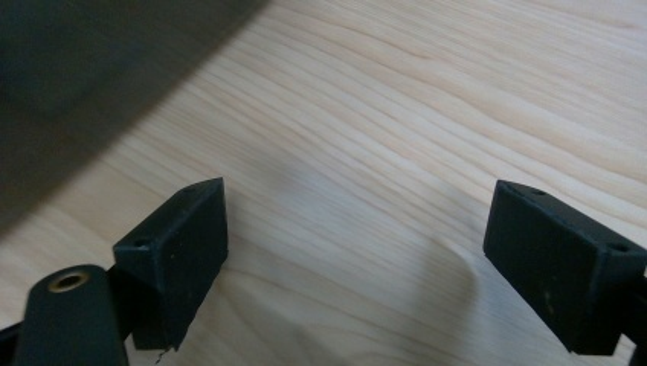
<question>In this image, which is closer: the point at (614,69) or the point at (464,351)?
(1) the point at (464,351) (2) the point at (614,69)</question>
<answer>1</answer>
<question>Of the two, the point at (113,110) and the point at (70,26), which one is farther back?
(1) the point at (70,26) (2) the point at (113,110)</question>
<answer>1</answer>
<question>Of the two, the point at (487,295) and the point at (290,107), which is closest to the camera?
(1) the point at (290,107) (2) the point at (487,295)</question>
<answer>2</answer>
